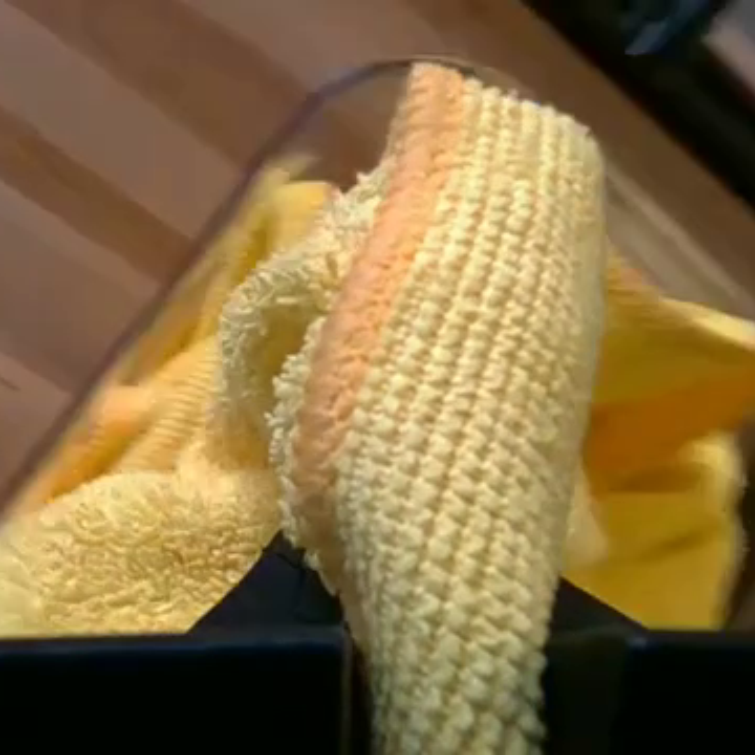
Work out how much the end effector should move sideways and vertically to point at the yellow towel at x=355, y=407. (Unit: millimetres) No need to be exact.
left 7, up 28
